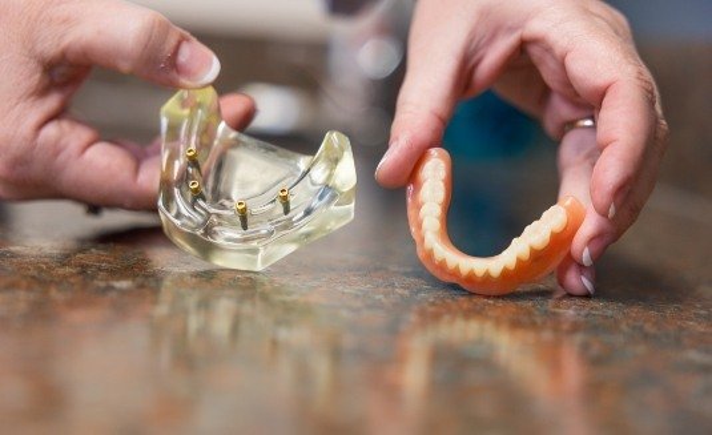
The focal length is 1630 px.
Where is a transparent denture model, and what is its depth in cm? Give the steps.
Pixel: (246, 188)
Edges: (163, 161), (350, 220)
Apparent size = √((350 - 163)² + (220 - 161)²) = 196 px
Actual size ≈ 6.8 cm
Depth = focal length × actual size / apparent size = 1630 × 6.8 / 196 = 56.6 cm
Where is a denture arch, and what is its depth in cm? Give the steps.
Pixel: (489, 269)
Edges: (407, 208), (560, 261)
Apparent size = √((560 - 407)² + (261 - 208)²) = 162 px
Actual size ≈ 5.4 cm
Depth = focal length × actual size / apparent size = 1630 × 5.4 / 162 = 54.3 cm
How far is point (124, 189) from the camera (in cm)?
62.5
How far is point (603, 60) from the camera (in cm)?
57.6
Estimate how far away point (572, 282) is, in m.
0.557
